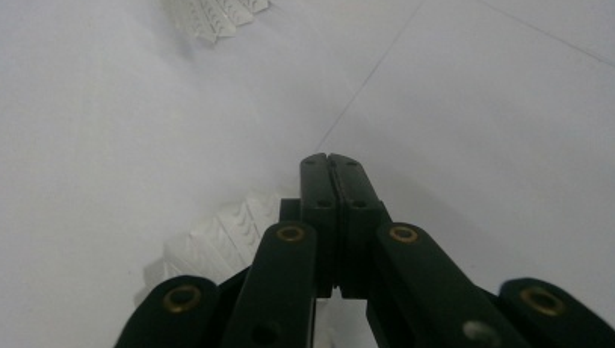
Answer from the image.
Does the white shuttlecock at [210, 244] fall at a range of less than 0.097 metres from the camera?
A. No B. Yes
A
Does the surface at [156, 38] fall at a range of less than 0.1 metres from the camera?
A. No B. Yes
A
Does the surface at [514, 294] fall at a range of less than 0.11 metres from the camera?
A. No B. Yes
B
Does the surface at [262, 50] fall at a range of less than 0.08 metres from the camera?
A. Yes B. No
B
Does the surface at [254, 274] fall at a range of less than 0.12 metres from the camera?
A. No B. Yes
B
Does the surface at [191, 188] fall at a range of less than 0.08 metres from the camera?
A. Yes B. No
B
